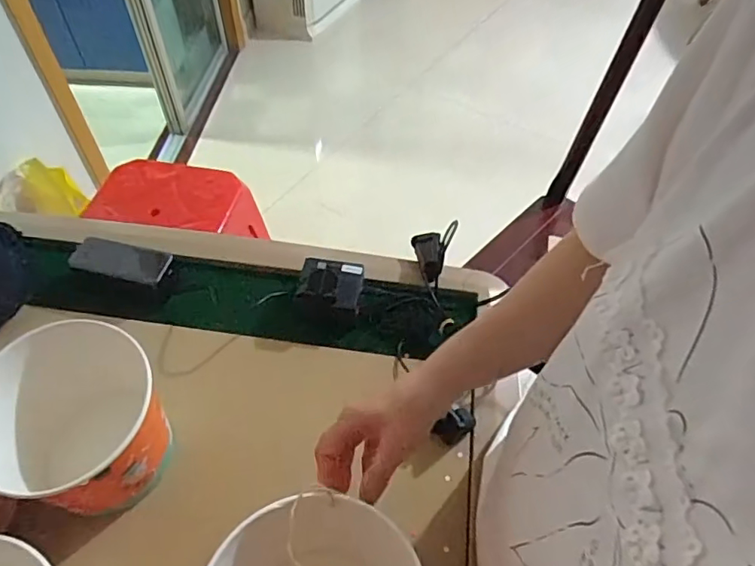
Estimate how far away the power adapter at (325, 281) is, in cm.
66.0
